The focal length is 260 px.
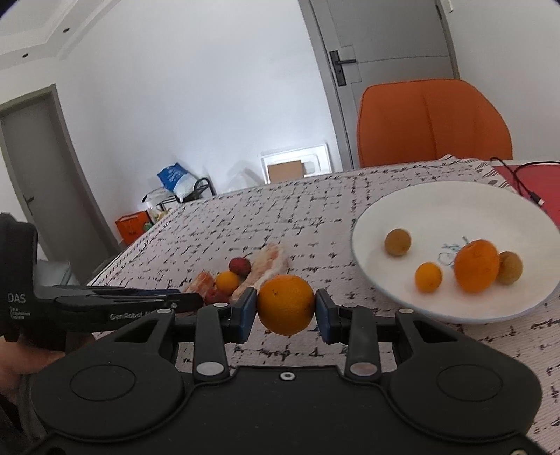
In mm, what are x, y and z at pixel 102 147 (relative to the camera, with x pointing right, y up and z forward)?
(-1845, 826, 2027)

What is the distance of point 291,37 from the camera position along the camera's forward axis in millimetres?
1315

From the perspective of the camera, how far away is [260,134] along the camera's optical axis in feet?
5.650

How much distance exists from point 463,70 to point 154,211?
99.70 inches

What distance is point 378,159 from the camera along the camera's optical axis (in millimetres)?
621

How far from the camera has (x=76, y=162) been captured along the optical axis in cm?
200.6

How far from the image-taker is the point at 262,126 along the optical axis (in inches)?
66.57

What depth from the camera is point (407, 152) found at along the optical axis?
25.02 inches

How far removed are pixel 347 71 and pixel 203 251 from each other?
1.506 metres

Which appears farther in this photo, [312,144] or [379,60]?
[312,144]

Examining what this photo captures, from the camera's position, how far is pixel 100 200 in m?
2.378

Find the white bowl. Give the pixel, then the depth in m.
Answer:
[497, 196], 0.221 m

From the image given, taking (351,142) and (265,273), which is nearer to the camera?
(265,273)

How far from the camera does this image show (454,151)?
2.036 feet

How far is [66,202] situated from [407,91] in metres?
2.859

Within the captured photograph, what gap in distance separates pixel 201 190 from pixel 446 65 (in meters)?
1.954

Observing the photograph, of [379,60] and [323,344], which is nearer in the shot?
[323,344]

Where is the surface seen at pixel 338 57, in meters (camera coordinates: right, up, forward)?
(0.312, 1.060, 1.328)
